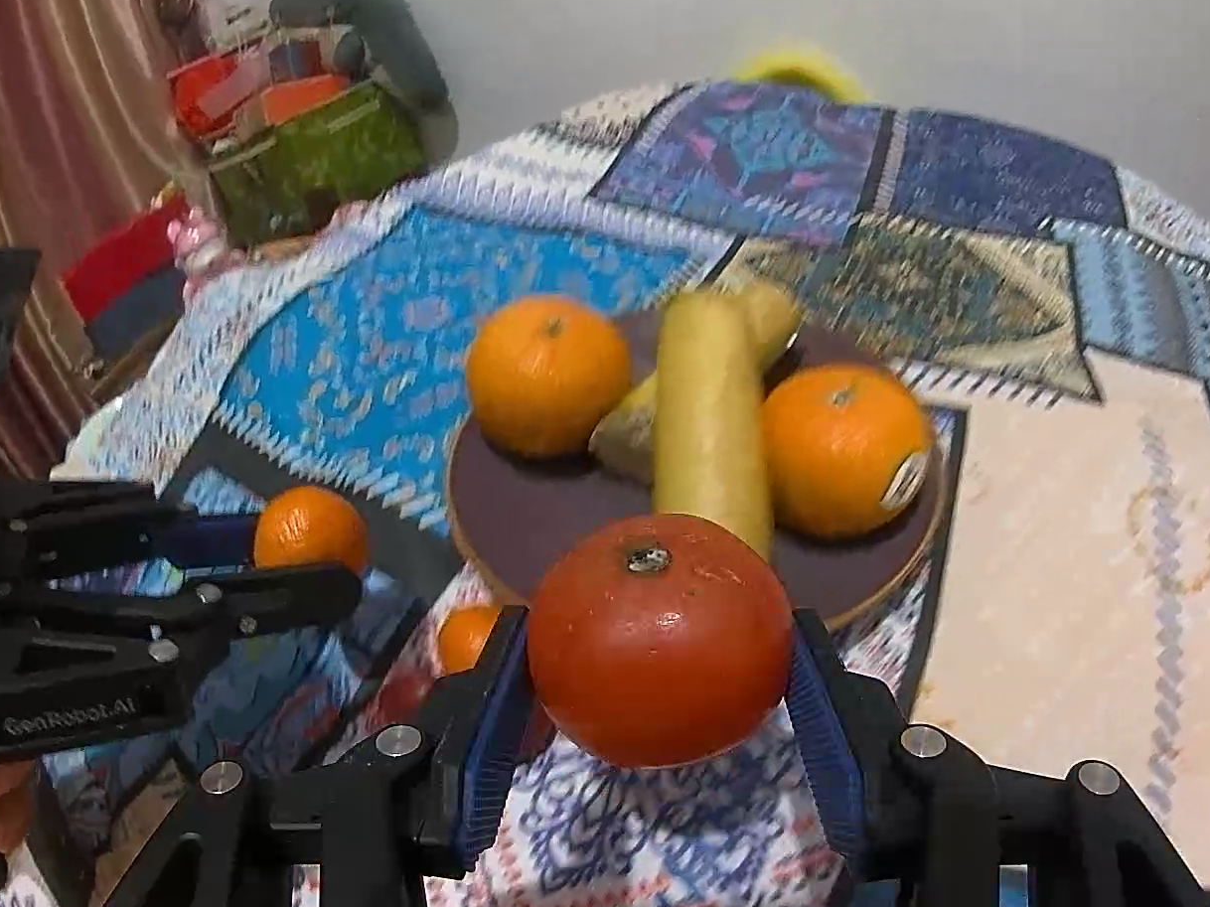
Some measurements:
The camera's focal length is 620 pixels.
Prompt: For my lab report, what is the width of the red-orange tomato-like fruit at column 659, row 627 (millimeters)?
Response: 46 mm

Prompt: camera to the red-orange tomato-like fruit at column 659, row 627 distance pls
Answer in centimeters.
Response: 9.5 cm

